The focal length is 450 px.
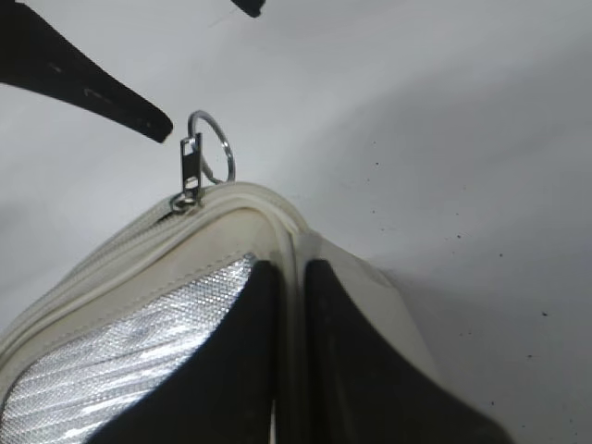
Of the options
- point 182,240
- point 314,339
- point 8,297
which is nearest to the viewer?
point 314,339

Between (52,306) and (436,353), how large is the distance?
0.559 feet

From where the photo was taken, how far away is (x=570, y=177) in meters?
0.225

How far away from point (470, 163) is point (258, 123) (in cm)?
14.5

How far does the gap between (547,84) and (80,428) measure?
260mm

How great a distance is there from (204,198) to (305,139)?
176 millimetres

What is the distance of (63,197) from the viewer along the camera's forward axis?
1.244 feet

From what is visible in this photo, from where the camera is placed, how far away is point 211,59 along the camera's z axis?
1.185 ft

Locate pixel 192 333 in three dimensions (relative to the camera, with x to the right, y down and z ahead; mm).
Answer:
(-27, 33, 117)

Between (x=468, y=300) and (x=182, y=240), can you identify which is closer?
(x=182, y=240)

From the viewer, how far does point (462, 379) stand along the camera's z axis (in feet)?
0.705

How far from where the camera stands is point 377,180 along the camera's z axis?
0.877 ft

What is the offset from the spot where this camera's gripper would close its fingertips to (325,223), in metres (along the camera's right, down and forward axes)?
(0.017, -0.014, 0.151)

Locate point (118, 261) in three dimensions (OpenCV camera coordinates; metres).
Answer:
(-0.052, 0.016, 0.133)

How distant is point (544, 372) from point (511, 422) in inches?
1.04

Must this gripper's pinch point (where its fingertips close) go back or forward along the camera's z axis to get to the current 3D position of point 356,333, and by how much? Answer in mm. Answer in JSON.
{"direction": "back", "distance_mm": 38}

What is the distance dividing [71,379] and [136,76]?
316 mm

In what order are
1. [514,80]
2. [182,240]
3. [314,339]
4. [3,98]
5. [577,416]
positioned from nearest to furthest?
1. [314,339]
2. [182,240]
3. [577,416]
4. [514,80]
5. [3,98]

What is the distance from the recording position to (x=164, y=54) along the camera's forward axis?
0.388 meters

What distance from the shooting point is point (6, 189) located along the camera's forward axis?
0.417 m

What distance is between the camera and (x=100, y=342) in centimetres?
12.8

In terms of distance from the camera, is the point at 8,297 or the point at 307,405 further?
the point at 8,297

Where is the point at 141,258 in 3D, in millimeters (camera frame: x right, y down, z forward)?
(-44, 15, 128)

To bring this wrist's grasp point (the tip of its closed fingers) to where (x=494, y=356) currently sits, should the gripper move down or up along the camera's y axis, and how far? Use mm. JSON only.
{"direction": "down", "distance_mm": 45}

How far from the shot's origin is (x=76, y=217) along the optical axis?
36.4cm

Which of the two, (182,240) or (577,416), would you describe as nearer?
(182,240)

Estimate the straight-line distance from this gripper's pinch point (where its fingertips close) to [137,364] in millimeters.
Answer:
46
